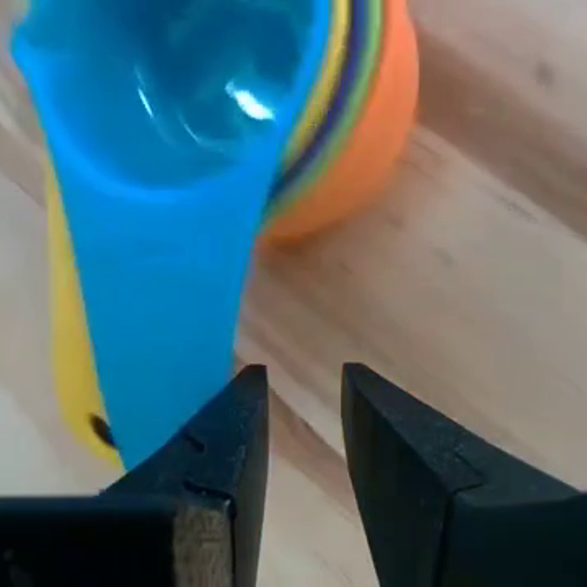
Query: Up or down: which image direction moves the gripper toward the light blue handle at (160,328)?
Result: up
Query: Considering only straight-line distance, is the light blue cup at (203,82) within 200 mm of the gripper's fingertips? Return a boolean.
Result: true
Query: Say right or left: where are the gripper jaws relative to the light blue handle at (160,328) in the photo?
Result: right
